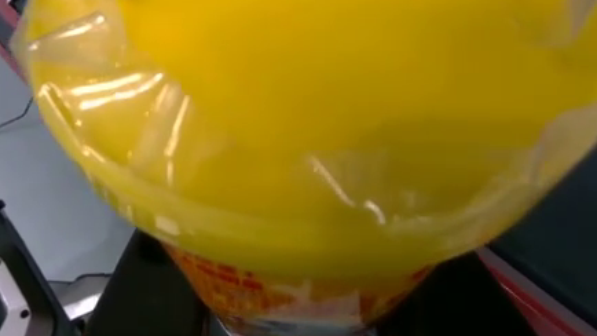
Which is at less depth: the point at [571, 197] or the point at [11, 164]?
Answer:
The point at [571, 197].
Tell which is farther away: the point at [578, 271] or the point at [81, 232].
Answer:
The point at [81, 232].
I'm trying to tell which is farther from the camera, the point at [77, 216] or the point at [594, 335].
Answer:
The point at [77, 216].
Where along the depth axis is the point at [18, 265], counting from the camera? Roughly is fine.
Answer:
42 cm.
